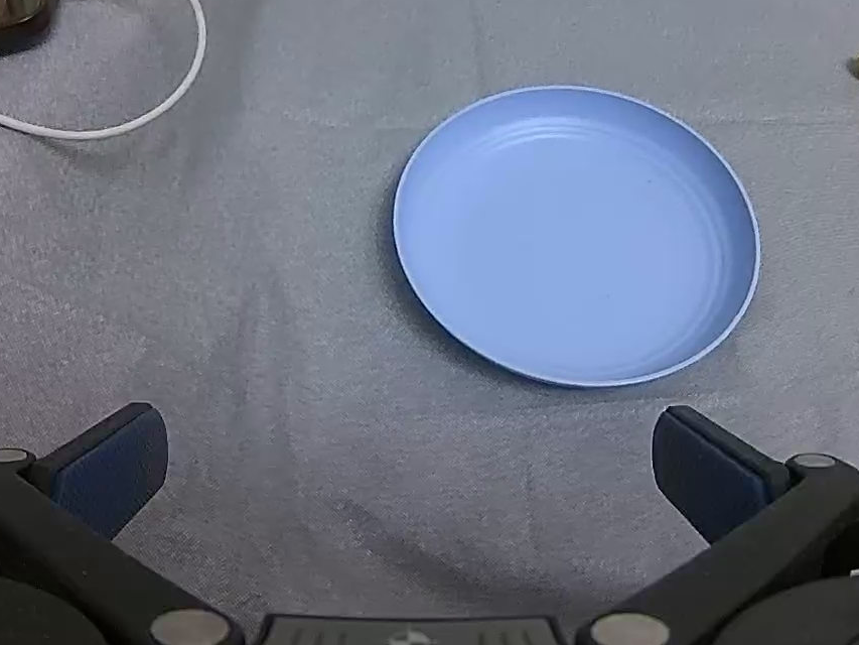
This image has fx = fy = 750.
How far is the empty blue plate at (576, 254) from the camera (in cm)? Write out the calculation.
Real size: about 20.2 cm
Edges: (396, 192), (756, 282)
Apparent size = sqrt((756 - 396)^2 + (282 - 192)^2) = 371 px
Depth = focal length * real size / apparent size = 750 * 20.2 / 371 = 40.8 cm
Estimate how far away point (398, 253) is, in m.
0.381
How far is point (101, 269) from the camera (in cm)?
29.9
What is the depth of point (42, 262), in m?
0.274
